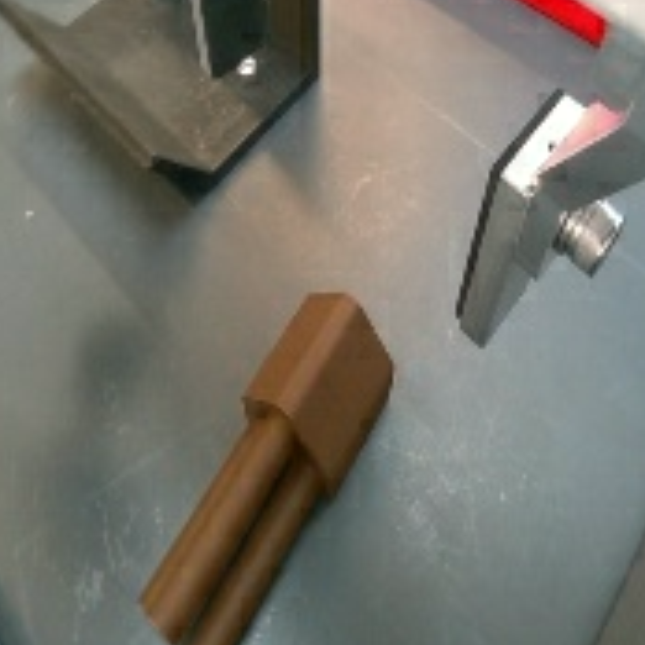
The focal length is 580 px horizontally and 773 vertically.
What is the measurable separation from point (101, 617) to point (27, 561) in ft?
0.106

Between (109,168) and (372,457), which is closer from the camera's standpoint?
(372,457)

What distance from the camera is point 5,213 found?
26.6 centimetres

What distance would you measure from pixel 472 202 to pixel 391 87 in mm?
67

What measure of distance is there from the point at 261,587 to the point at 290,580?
0.016 m

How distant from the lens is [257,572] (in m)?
0.191

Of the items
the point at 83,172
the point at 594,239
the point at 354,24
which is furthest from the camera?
the point at 354,24

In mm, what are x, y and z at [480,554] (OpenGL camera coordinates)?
(55, -61, -208)

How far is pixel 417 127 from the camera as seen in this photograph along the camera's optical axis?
0.286 meters

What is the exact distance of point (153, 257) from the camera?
25.6 cm

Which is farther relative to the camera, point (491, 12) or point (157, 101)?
point (491, 12)

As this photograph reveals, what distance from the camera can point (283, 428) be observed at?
0.191m

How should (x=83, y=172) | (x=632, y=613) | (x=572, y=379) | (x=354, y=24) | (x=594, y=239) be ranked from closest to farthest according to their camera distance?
(x=594, y=239)
(x=632, y=613)
(x=572, y=379)
(x=83, y=172)
(x=354, y=24)

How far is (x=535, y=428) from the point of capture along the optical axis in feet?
0.740

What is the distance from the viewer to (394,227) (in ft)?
0.860

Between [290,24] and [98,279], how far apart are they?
13.2cm

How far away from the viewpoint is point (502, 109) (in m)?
0.290

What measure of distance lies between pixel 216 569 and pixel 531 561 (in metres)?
0.109

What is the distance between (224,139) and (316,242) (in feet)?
0.200

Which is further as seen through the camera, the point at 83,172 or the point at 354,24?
the point at 354,24

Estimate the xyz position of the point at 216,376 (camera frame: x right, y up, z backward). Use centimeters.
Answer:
(-4.2, -1.6, -23.4)

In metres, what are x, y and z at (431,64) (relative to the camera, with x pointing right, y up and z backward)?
(0.058, 0.103, -0.303)

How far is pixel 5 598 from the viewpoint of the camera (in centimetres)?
20.2
